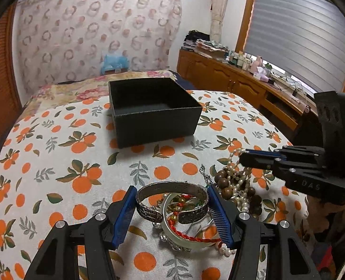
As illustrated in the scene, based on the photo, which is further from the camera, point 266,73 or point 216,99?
point 266,73

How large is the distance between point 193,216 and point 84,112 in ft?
0.89

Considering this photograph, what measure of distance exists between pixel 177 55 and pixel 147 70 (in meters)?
0.57

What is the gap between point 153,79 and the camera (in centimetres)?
27.5

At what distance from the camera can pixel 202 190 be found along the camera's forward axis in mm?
119

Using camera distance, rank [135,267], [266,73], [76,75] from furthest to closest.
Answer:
[76,75]
[266,73]
[135,267]

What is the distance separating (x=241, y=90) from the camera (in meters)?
1.30

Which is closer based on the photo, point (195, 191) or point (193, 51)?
point (195, 191)

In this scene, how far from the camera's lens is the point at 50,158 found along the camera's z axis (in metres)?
0.16

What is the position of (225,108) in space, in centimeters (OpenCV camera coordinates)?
(13.7, -8.5, 35.9)

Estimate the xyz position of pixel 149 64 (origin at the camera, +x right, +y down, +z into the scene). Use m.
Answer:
(-0.327, -1.118, 1.926)

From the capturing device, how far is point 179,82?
1294 millimetres

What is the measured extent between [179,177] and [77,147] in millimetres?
157

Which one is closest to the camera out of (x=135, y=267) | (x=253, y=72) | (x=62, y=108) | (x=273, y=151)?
(x=135, y=267)

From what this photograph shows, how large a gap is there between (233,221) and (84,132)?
0.792ft

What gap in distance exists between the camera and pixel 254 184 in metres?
0.19

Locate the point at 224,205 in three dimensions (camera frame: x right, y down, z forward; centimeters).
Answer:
(3.4, 4.2, 8.4)

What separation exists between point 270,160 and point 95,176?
0.695 feet

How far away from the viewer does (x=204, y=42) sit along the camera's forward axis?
1512 mm

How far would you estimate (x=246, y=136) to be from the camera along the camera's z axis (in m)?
0.28

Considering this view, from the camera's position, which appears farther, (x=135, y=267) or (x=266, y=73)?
(x=266, y=73)

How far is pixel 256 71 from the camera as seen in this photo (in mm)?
1183

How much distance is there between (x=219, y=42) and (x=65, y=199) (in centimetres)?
232.3
